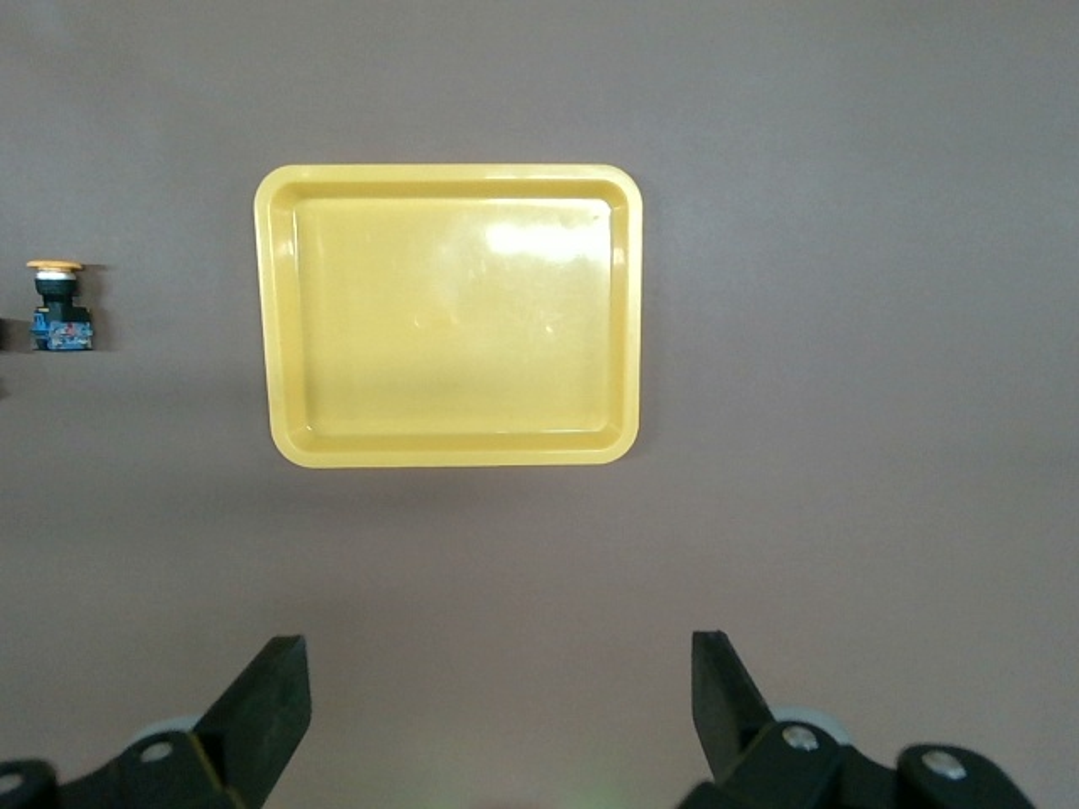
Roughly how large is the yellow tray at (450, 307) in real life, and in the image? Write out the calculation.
Real span ≈ 32.9 cm
Edge pixels: (263, 316), (639, 316)
Apparent span = 639 − 263 = 376 px
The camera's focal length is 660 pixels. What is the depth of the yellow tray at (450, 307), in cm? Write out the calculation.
Distance = focal length × real span ÷ apparent span = 660 × 32.9 ÷ 376 = 57.8 cm
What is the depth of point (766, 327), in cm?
60.6
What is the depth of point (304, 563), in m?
0.636
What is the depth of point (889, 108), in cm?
57.5
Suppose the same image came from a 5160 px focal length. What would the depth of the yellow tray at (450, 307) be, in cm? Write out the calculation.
Distance = focal length × real span ÷ apparent span = 5160 × 32.9 ÷ 376 = 451.5 cm
